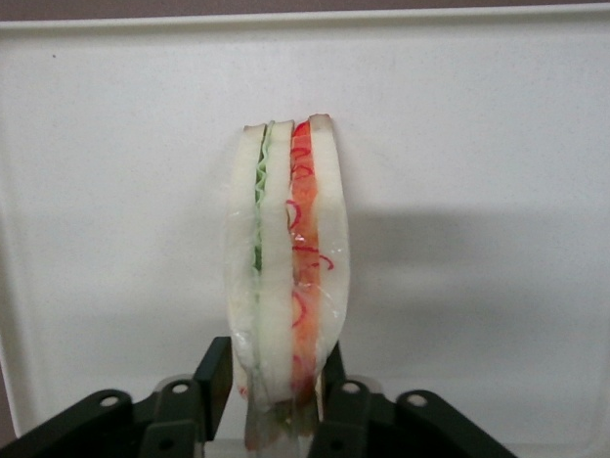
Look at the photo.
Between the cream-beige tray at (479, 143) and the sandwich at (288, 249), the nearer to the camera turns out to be the sandwich.
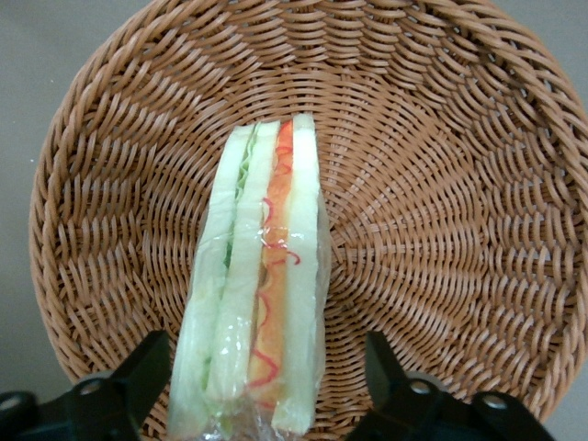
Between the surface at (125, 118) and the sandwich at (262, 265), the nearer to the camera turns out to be the sandwich at (262, 265).
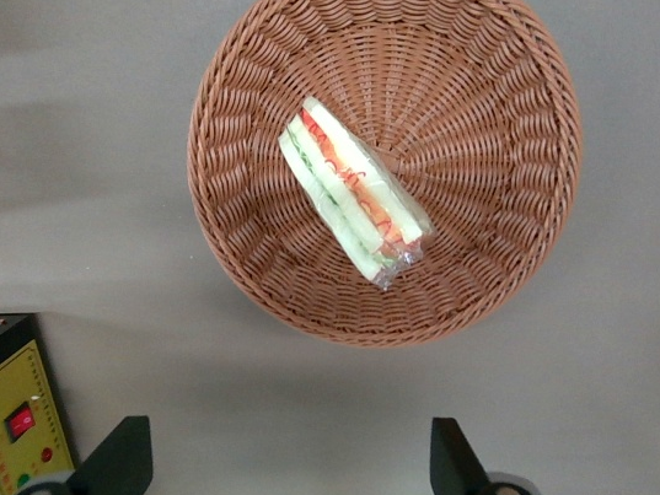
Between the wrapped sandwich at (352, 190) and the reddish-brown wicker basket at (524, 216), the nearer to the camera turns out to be the wrapped sandwich.
